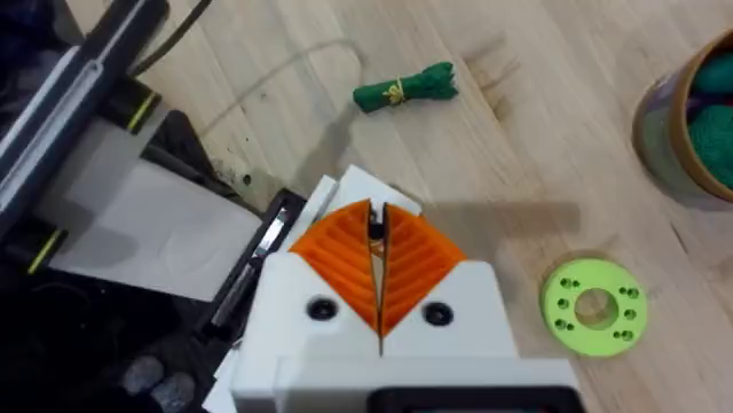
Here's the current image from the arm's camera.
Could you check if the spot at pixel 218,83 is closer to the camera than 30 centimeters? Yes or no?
No
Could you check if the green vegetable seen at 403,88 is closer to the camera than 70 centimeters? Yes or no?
Yes
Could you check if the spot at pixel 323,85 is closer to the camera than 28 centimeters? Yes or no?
No
